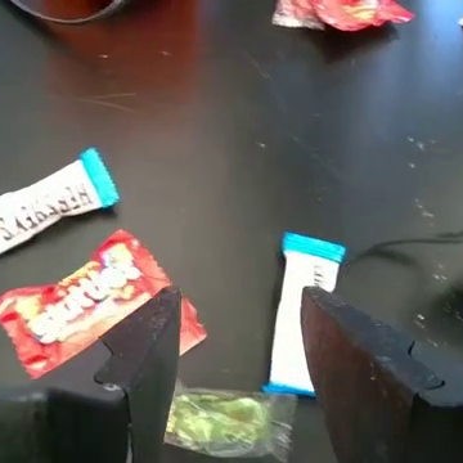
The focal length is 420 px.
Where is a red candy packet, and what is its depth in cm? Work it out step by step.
Position in the image: (54, 317)
Opposite edges: (11, 341), (153, 257)
Span in pixels = √((153 - 11)² + (341 - 257)²) = 165 px
Real span ≈ 7.9 cm
Distance = focal length × real span / span in pixels = 420 × 7.9 / 165 = 20.1 cm
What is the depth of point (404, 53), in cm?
32.6
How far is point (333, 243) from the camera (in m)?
0.242
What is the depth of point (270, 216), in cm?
24.8
